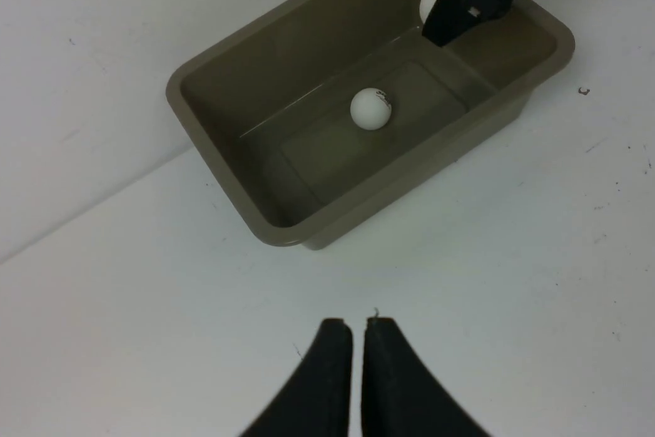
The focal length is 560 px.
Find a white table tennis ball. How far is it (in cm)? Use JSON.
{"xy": [370, 106], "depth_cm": 53.1}
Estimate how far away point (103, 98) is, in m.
0.499
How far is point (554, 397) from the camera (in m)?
0.416
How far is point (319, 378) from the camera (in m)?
0.089
